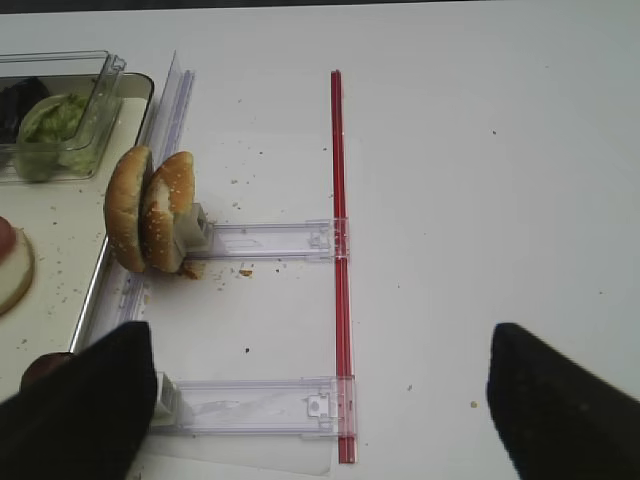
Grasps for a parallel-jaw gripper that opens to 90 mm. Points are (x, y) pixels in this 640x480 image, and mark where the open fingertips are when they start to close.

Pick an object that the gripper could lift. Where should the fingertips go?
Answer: [[101, 202], [212, 195]]

